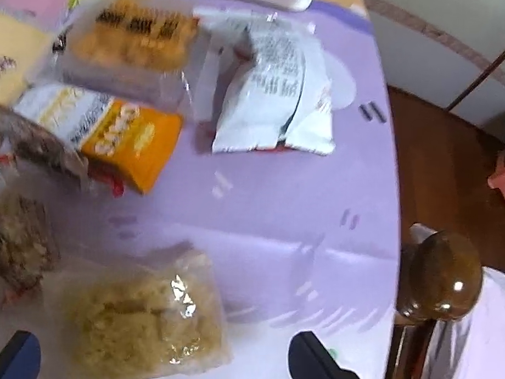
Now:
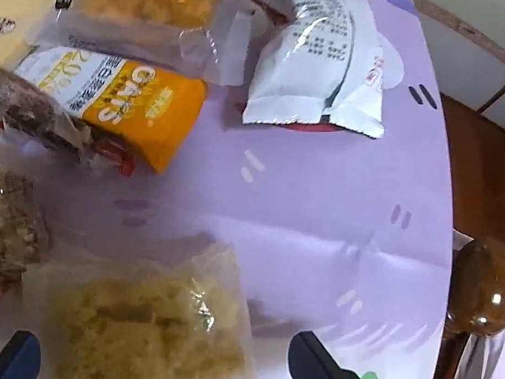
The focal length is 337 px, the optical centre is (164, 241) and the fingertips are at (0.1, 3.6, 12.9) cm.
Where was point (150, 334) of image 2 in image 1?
[148, 321]
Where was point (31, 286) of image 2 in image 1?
[48, 290]
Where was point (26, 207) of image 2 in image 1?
[39, 226]
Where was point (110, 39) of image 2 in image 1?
[99, 79]
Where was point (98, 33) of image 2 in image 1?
[90, 74]
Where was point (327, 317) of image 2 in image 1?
[289, 304]
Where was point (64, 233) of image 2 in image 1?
[69, 245]
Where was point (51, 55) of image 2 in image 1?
[48, 92]
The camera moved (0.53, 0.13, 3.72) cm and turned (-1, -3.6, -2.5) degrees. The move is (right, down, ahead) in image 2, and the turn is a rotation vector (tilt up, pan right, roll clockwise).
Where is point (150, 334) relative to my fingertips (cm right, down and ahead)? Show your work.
Same point in image 1: (148, 321)
Lens distortion: small
Without the rotation = (148, 321) rotated by (1, 3.6, 2.5) degrees = (166, 314)
Disparity in y = 314 − 334 = -20 px
Pixels from centre = 314 − 241 = 73 px
Depth = (focal length × move down − pixels from centre × move ahead) / disparity = (337 × 0.13 − 73 × 3.72) / (-20) = (43.81 − 271.56) / (-20) = -227.75 / (-20) = 11.4 cm
Right of the camera = (x − centre x) × depth / focal length = (150 − 164) × 11.4 / 337 = -0.5 cm
Down from the camera = (y − centre y) × depth / focal length = (334 − 241) × 11.4 / 337 = 3.1 cm
Offset = (right, down, depth) − fingertips = (-0.5, 3.1, 11.4) − (0.1, 3.6, 12.9) = (-0.6, -0.5, -1.5) cm
Between the fingers? yes
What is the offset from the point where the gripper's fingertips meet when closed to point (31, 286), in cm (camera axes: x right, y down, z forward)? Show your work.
Same point in image 1: (48, 290)
Lens distortion: small
Without the rotation = (48, 290) rotated by (1, 3.6, 2.5) degrees = (70, 279)
Disparity in x = 70 − 31 = 39 px
Pixels from centre = 70 − 164 = -94 px
Depth = (focal length × move right − pixels from centre × move ahead) / disparity = (337 × 0.53 − (-94) × 3.72) / 39 = (178.61 − (-349.68)) / 39 = 528.29 / 39 = 13.5 cm
Right of the camera ≈ -5.7 cm
Down from the camera ≈ 2.0 cm
Offset = (right, down, depth) − fingertips = (-5.7, 2.0, 13.5) − (0.1, 3.6, 12.9) = (-5.8, -1.6, 0.6) cm
Between the fingers? no
